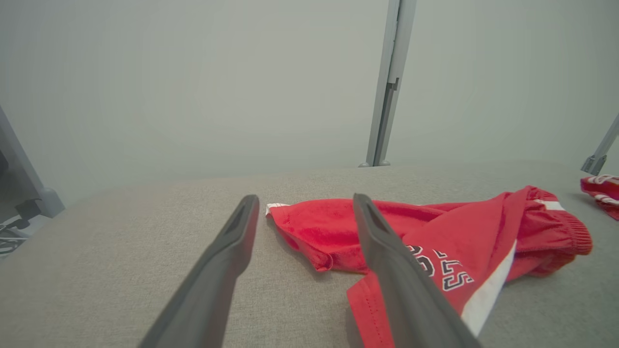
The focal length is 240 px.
### Which sits in front relative to the camera, the red shorts at (464, 251) or point (363, 328)?
point (363, 328)

### How far is point (289, 318) beyond point (364, 332) as seen from the camera? No need to be exact.
approx. 2 inches

### Tell me how far it is between point (544, 27) and the red shorts at (464, 251). No need to be exact.
approx. 35 inches

### How far away from the viewer does point (196, 101) sit? No need to be exact.
approx. 24 inches

### distance from camera to point (248, 202)? No need to be exact.
approx. 4 inches

### what is distance of point (94, 107) to the camera
No need to be exact.
approx. 23 inches

### I want to know how far point (544, 27) is from the camera. No need to be exact.
approx. 26 inches

